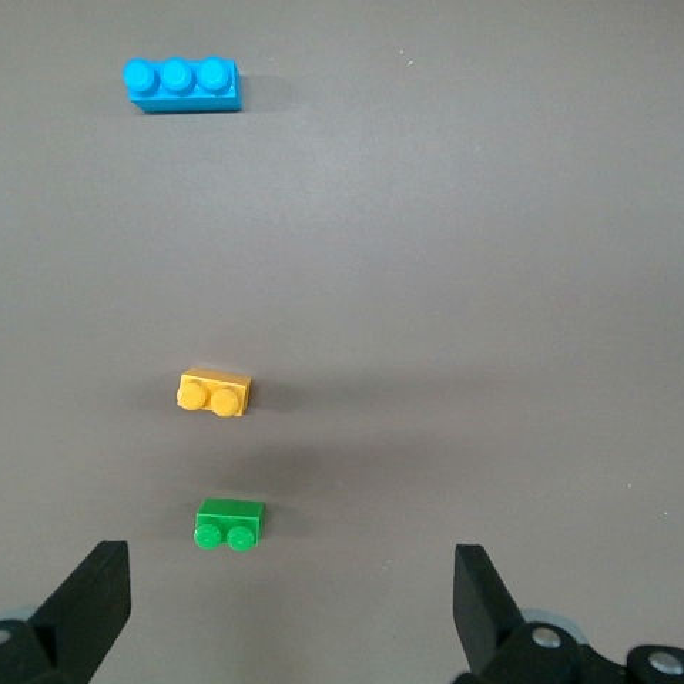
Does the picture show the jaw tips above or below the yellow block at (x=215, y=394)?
In the picture, the jaw tips are below the yellow block at (x=215, y=394).
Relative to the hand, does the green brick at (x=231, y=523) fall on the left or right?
For the green brick at (x=231, y=523), it's left.
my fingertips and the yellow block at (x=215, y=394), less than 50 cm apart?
yes
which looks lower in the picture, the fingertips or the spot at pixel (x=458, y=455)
The fingertips are lower in the picture.
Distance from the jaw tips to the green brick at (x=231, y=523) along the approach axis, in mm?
371 mm ahead.
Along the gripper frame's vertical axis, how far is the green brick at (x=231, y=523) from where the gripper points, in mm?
It's 145 mm down in the gripper's frame.
